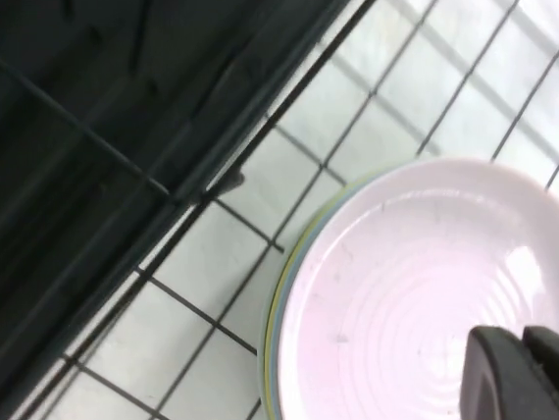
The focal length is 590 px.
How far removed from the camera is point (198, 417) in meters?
0.324

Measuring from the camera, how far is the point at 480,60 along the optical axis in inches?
16.39

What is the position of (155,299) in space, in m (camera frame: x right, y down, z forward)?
(-0.067, 0.049, 0.324)

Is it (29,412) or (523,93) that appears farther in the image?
(523,93)

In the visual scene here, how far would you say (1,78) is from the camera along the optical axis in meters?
0.280

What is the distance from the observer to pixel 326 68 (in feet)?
1.219

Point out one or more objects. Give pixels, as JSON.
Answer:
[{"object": "pink plate", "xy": [426, 304]}]

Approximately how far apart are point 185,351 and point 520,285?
200 millimetres

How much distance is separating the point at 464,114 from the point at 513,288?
123 millimetres

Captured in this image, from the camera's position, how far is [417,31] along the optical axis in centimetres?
40.1

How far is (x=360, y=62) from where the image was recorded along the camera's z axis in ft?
1.251

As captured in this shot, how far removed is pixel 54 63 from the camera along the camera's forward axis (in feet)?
0.936

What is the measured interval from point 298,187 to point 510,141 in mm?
164

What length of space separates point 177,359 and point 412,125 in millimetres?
209

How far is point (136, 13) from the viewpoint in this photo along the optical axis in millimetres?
299

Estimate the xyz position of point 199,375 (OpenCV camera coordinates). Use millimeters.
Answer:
(-44, 90, 326)
